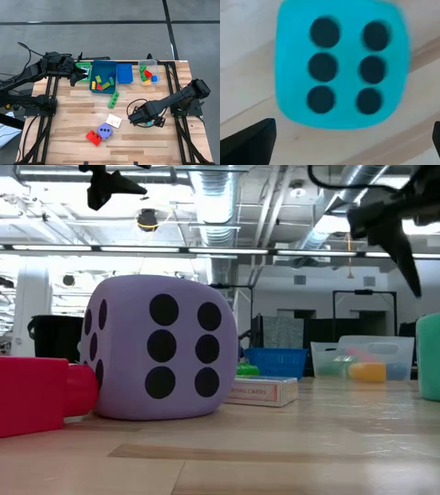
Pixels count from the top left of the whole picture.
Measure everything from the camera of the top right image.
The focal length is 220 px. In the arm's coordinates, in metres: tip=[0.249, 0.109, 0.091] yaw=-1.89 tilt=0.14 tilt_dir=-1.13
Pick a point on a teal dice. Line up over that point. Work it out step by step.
Teal dice: at (341, 62)
Going straight down, the gripper lands at: (348, 111)
Error right in the image: about -0.004 m
Error up in the image: about 0.029 m
Image right, in the arm's axes = (cos(yaw), sin(yaw)) = (cos(-1.89), sin(-1.89)) = (-0.314, -0.949)
Image up, in the arm's axes = (-sin(yaw), cos(yaw)) = (0.949, -0.314)
Move = error right * image right + error up * image up = -0.004 * (-0.314, -0.949) + 0.029 * (0.949, -0.314) = (0.029, -0.005) m
Goal = tip + move = (0.249, 0.109) + (0.029, -0.005) = (0.278, 0.104) m
Distance to move = sqrt(0.029^2 + (-0.005)^2) = 0.029 m
Already lined up (within 0.02 m)? 0.029 >= 0.02, so no
